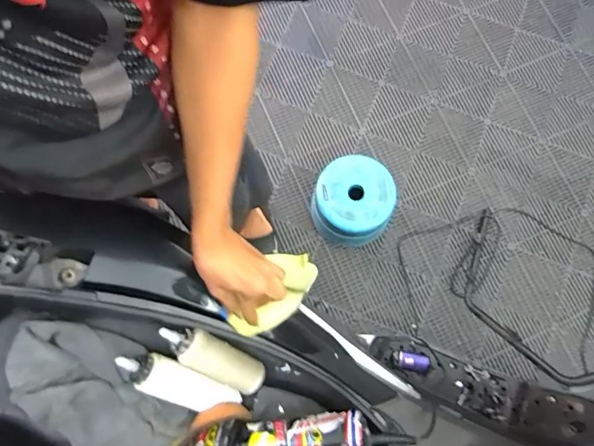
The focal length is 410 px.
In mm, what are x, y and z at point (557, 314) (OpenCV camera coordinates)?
(838, 295, 1288)

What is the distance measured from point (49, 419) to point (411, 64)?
4.809 feet

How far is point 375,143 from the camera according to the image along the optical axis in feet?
4.673

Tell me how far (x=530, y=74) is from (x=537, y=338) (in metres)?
0.938

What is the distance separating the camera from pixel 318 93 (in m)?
1.471

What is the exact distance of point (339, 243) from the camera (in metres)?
1.334

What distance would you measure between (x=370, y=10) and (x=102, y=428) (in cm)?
155.3

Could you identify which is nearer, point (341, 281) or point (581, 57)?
point (341, 281)

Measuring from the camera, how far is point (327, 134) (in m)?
1.436

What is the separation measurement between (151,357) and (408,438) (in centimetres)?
40.0

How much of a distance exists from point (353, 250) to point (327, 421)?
75.0cm

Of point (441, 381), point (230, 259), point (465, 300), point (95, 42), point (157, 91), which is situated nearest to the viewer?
point (95, 42)

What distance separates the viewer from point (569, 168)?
1384mm

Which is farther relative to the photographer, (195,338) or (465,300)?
(465,300)

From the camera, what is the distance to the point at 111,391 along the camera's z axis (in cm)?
64.9

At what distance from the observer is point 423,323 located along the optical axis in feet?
4.247

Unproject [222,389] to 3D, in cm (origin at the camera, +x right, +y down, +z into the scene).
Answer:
(-12.7, 28.5, 71.3)

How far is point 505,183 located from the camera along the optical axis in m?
1.389

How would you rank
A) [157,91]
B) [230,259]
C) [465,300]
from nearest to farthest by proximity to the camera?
[157,91]
[230,259]
[465,300]

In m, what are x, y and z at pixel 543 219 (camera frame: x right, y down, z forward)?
(0.835, -0.011, 1.359)

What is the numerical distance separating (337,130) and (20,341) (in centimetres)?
111.4

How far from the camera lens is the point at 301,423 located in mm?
626

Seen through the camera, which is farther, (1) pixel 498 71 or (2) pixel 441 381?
(1) pixel 498 71
